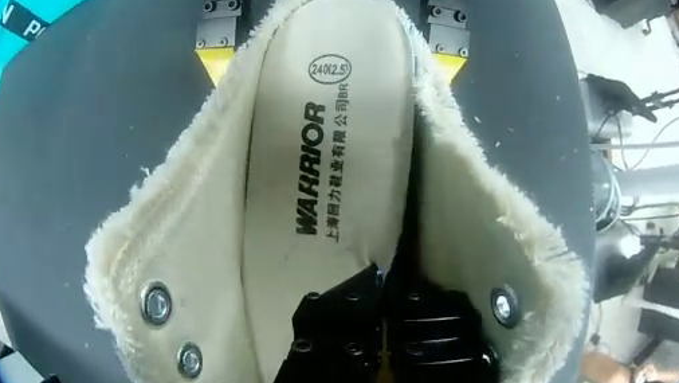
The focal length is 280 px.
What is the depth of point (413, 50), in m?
0.104
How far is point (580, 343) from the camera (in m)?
0.164
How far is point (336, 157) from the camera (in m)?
0.102
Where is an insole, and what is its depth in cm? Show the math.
Position in the image: (330, 141)
Edge pixels: (247, 185), (404, 199)
Size in the image = sqrt((404 - 247)**2 + (199 - 185)**2) = 158 px
True size ~ 5.9 cm
Depth = focal length * true size / size in the image = 280 * 5.9 / 158 = 10.5 cm
